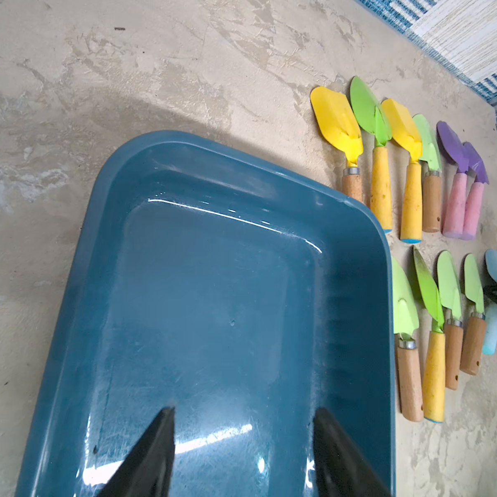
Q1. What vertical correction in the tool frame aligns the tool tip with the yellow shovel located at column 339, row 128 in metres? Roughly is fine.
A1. Up: 0.05 meters.

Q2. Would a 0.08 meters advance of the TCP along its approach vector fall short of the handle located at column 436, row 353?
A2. Yes.

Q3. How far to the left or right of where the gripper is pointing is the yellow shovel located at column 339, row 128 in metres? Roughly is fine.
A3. Right: 0.10 meters.

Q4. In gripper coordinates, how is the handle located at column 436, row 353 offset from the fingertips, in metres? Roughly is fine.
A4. Right: 0.24 meters, down: 0.19 meters, forward: 0.19 meters.

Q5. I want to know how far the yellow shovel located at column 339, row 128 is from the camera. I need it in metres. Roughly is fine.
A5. 0.30 meters.

